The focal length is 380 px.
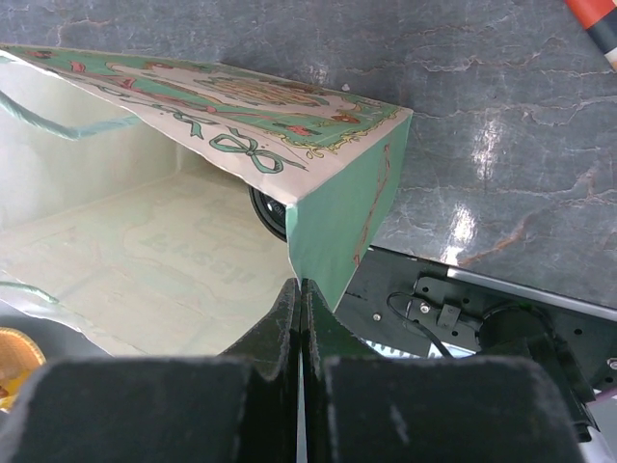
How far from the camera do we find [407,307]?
405 mm

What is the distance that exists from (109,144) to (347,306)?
0.945 feet

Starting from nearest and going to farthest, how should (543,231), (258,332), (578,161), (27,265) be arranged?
(258,332) < (27,265) < (578,161) < (543,231)

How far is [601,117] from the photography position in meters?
0.30

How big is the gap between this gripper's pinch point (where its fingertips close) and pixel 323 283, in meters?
0.02

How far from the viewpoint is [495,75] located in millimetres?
314

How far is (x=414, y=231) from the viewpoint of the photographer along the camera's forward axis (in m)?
0.38

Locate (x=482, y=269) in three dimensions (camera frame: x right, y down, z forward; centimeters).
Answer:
(17.3, 3.7, 36.9)

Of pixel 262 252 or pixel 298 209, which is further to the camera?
pixel 262 252

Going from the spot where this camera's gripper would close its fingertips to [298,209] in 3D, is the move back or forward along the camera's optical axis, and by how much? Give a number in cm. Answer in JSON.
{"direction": "back", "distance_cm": 2.6}

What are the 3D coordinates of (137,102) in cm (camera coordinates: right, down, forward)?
(-7.2, -5.5, 16.0)

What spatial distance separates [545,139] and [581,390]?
197 mm

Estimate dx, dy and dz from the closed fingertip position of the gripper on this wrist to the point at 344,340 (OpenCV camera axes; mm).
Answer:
(10, 4, -64)

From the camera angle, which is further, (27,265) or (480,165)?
(480,165)

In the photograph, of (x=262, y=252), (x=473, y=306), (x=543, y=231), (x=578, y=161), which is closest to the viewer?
(x=262, y=252)

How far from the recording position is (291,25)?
356 millimetres

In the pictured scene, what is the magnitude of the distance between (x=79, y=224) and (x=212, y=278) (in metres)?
0.10

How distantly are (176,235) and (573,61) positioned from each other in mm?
335

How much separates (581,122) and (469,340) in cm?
22.5

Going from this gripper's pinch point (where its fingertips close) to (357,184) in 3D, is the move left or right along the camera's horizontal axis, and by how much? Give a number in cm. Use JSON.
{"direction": "right", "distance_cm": 2.6}

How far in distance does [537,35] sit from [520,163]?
10.1 centimetres

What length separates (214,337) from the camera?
208 millimetres

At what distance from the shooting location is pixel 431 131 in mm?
345

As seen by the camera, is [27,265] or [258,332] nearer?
[258,332]

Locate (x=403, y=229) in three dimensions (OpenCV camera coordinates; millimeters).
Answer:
(98, -3, 383)

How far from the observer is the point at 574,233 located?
331 millimetres

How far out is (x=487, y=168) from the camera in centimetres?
33.8
